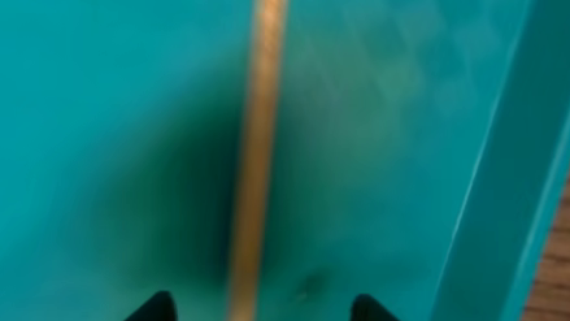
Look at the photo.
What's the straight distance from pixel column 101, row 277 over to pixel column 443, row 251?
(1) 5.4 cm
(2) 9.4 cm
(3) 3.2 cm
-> 2
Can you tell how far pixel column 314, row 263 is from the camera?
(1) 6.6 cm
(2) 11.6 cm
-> 2
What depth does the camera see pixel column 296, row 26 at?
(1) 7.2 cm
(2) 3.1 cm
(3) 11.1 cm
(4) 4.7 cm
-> 3
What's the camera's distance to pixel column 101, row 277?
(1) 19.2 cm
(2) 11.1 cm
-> 2
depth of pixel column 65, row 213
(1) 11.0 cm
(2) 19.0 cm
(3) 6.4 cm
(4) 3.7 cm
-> 1
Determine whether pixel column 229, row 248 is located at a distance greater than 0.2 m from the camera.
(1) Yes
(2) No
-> 2
